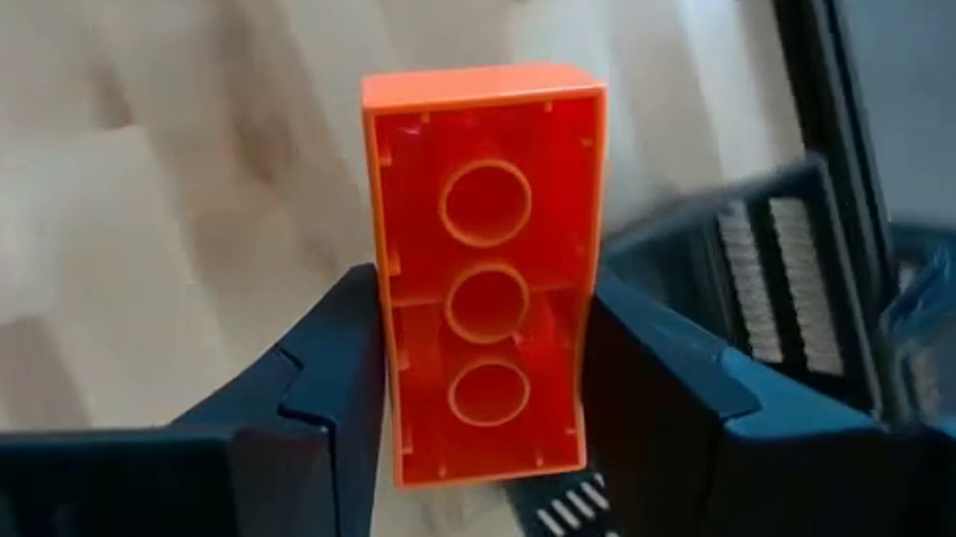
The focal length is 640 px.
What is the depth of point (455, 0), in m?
0.238
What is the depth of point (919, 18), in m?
1.511
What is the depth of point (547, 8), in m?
0.253
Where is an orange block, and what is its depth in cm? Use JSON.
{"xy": [486, 136], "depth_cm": 8.3}
